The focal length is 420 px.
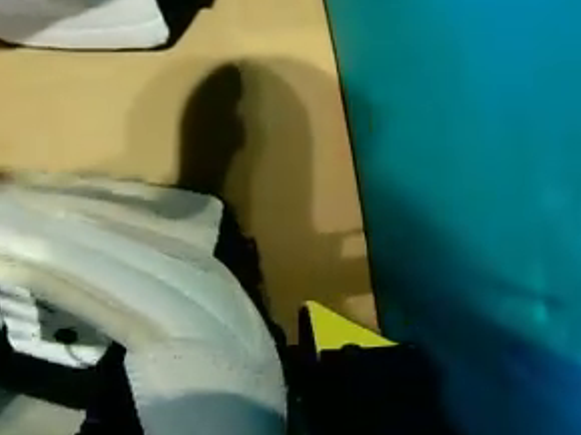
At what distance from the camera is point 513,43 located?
0.069 metres

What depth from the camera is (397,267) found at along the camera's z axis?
149 mm

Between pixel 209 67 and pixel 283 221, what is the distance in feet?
0.216

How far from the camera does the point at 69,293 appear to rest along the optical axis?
6.9 centimetres

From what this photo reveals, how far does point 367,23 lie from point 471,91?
0.181 ft

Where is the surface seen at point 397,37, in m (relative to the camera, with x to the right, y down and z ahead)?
(0.032, -0.051, 0.112)

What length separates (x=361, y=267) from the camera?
0.174 metres

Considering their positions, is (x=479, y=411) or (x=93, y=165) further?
(x=93, y=165)

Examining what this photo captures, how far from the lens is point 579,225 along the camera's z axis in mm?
64

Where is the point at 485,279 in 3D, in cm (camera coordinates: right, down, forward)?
(4.9, 1.7, 9.8)

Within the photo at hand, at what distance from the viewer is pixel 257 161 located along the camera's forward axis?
159 millimetres

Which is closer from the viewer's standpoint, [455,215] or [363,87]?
[455,215]

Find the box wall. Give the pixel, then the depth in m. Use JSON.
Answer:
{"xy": [501, 57], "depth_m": 0.074}

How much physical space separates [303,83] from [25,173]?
0.381 feet

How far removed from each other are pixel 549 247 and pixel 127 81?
14.6 cm

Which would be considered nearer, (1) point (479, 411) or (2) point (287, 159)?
(1) point (479, 411)

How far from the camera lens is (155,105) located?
148 millimetres

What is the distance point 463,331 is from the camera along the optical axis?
0.113 metres
